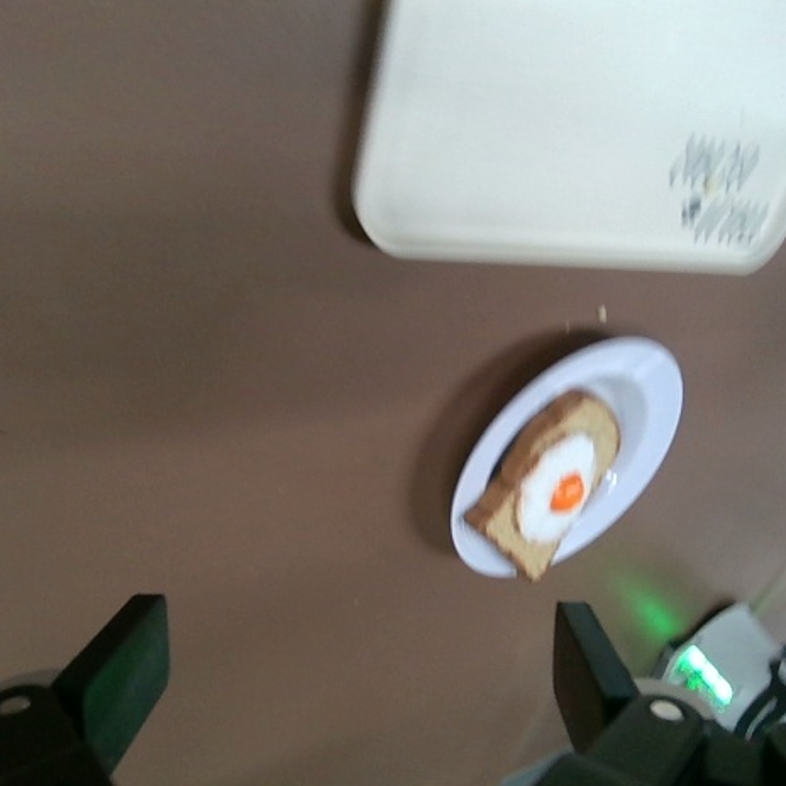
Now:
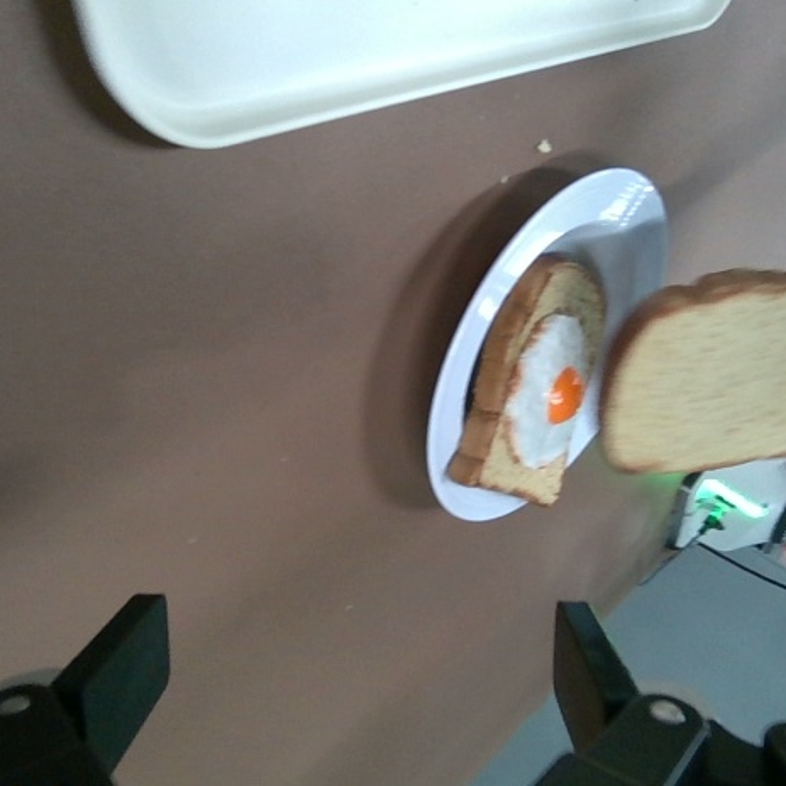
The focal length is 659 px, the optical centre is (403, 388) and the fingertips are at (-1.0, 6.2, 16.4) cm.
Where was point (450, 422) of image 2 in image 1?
[478, 480]
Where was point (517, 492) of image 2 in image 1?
[510, 555]
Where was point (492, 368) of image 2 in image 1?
[519, 452]
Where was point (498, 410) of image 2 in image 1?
[515, 483]
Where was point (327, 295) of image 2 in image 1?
[420, 360]
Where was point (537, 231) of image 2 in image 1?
[582, 366]
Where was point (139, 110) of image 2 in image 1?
[364, 222]
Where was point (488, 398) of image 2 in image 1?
[510, 473]
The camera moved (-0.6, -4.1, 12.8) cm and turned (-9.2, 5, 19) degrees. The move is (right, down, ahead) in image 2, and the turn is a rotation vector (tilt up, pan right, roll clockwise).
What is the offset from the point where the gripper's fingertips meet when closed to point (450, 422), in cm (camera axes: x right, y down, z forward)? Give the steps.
In image 1: (478, 480)
Lens distortion: small
Corrected for the turn = (478, 480) rotated by (9.2, -5, -19) degrees = (429, 356)
Disparity in y = 356 - 422 = -66 px
Pixels from centre = 356 - 388 = -32 px
Depth = (focal length * move down - pixels from centre * move ahead) / disparity = (659 * (-4.1) - (-32) * 12.8) / (-66) = (-2701.9 - (-409.6)) / (-66) = -2292.3 / (-66) = 34.7 cm
Right of the camera = (x - centre x) * depth / focal length = (450 - 403) * 34.7 / 659 = 2.5 cm
Down from the camera = (y - centre y) * depth / focal length = (422 - 388) * 34.7 / 659 = 1.8 cm
Offset = (right, down, depth) - fingertips = (2.5, 1.8, 34.7) - (-1.0, 6.2, 16.4) = (3.5, -4.4, 18.3) cm
Between the fingers? no
